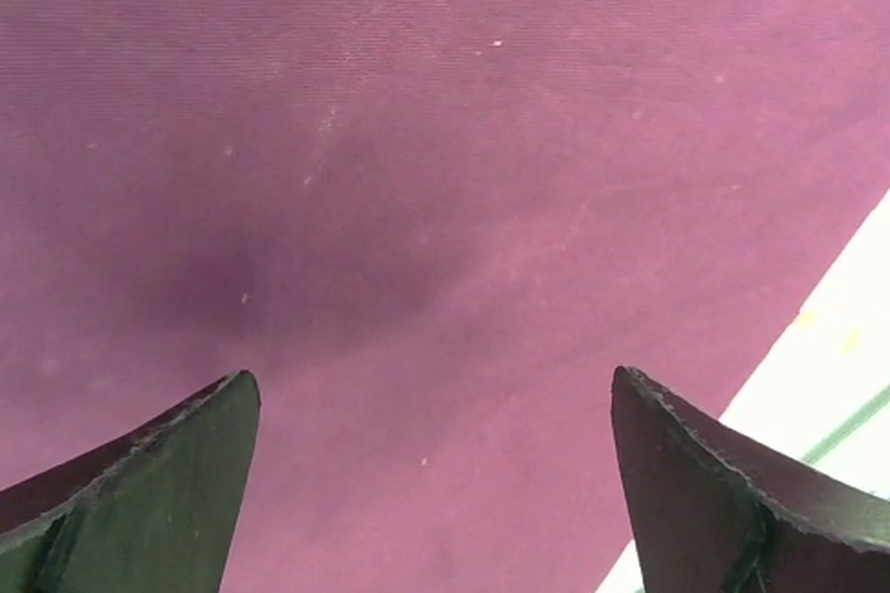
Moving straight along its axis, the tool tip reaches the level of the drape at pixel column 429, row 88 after 0.049 meters.
